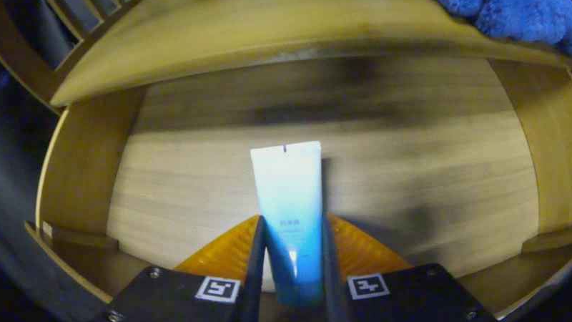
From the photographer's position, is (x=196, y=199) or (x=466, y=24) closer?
(x=466, y=24)

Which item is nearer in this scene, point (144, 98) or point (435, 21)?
point (435, 21)

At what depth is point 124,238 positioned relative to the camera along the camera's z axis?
20.5 cm

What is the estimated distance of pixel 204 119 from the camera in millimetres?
243

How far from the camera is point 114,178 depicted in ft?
0.772

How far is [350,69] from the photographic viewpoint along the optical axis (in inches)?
9.10

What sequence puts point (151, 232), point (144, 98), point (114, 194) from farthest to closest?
point (144, 98) > point (114, 194) > point (151, 232)

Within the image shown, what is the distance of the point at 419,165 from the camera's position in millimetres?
180

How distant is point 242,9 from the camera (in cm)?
13.6

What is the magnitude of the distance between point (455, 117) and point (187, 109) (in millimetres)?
294

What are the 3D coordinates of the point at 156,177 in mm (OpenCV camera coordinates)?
(-139, 25, 225)

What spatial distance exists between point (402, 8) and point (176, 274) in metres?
0.202

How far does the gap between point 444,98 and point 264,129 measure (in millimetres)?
191

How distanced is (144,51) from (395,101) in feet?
0.766

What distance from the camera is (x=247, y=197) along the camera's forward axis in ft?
0.658

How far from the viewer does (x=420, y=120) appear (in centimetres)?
19.3

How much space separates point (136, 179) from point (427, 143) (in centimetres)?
30.6

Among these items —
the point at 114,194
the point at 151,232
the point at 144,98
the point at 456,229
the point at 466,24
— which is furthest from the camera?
the point at 144,98

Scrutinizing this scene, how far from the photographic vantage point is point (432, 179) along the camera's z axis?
0.565 ft

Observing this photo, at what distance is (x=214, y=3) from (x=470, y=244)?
0.328 m

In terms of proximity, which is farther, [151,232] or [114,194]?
[114,194]

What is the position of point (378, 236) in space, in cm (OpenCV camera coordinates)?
(7.1, 7.0, 16.6)

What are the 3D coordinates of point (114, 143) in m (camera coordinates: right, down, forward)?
(-0.214, -0.016, 0.234)
